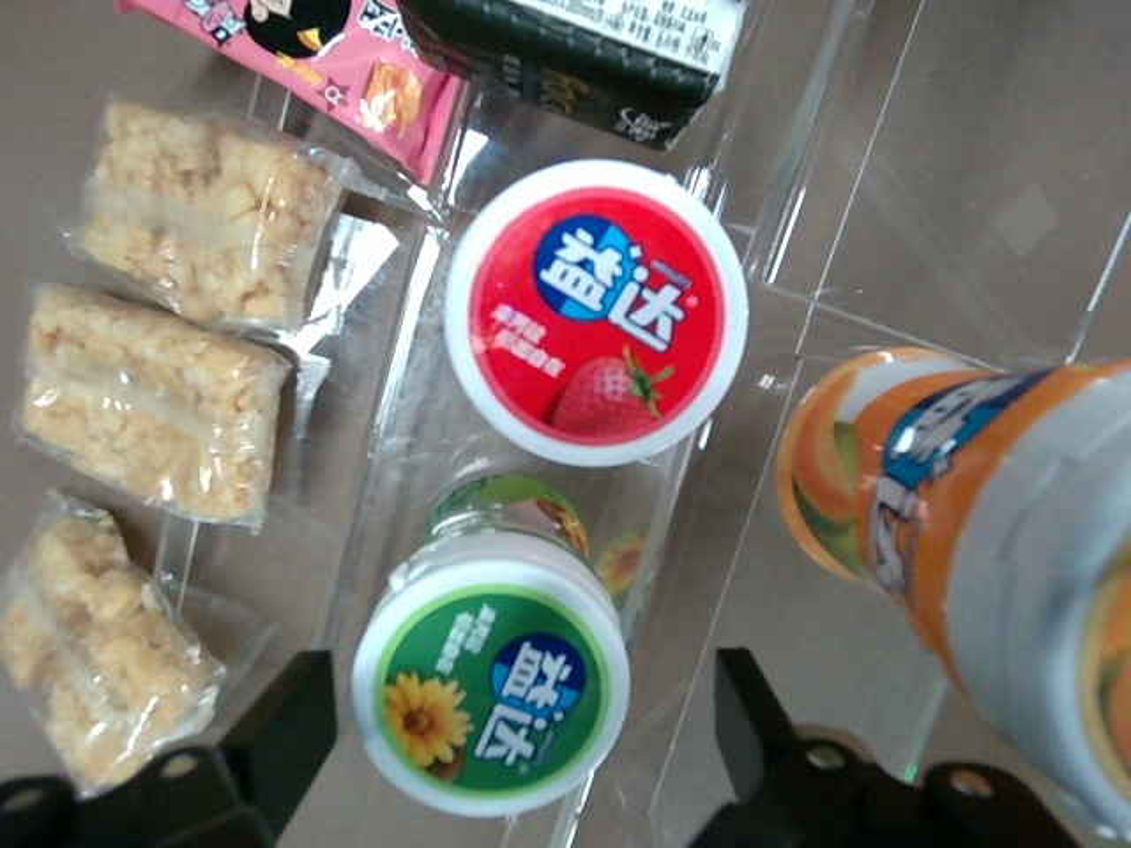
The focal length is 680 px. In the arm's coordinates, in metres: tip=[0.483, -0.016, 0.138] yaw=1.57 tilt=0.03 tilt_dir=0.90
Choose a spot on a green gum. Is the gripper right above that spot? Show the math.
Green gum: at (490, 693)
Where the gripper would land: (530, 658)
Error right in the image ~ -0.007 m
Error up in the image ~ 0.005 m, after correcting for the viewing angle (in raw pixels, the point is below the landing spot)
Image right, in the arm's axes = (cos(yaw), sin(yaw)) = (cos(1.57), sin(1.57)) = (0.001, 1.000)
Image up, in the arm's axes = (-sin(yaw), cos(yaw)) = (-1.000, 0.001)
Move = error right * image right + error up * image up = -0.007 * (0.001, 1.000) + 0.005 * (-1.000, 0.001) = (-0.005, -0.007) m
Target = tip + move = (0.483, -0.016) + (-0.005, -0.007) = (0.478, -0.023) m
Distance to move = sqrt((-0.005)**2 + (-0.007)**2) = 0.009 m
Lined up (within 0.02 m)? 0.009 < 0.02, so yes
